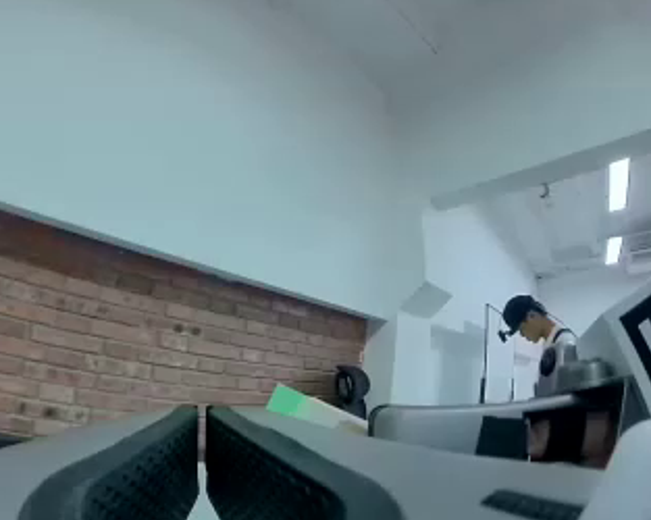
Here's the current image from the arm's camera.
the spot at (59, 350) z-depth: 0.7 m
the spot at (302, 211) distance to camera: 1.4 m
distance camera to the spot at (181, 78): 1.0 m
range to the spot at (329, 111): 1.7 m
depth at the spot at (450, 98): 2.0 m
